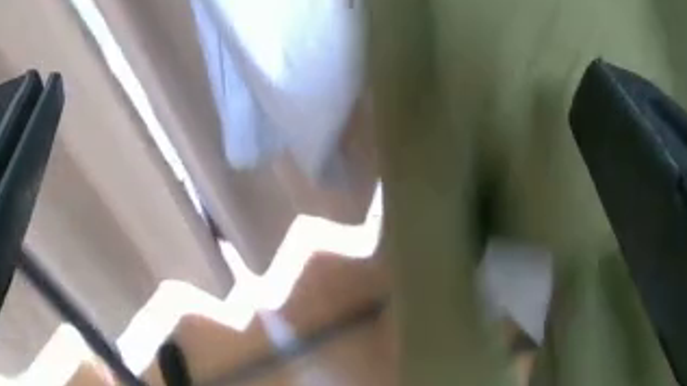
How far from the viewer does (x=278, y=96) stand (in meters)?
0.74

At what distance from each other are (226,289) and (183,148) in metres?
0.38

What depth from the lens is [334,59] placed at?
26.28 inches

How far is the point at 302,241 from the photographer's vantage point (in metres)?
1.32

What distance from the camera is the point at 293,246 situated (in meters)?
1.32

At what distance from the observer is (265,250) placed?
1.28 metres

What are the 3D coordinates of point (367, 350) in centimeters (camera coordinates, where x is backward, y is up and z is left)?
(-118.6, -25.2, -3.3)

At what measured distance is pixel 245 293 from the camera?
128.6cm

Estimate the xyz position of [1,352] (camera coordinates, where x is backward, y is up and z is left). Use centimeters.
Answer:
(-118.1, -27.5, 58.9)

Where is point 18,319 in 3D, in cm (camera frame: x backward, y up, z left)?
(-114.0, -21.1, 54.1)

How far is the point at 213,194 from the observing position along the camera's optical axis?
1.11m

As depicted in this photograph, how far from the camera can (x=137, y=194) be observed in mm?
1053

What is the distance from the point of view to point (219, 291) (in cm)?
130.1

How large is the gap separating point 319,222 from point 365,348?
0.833 ft
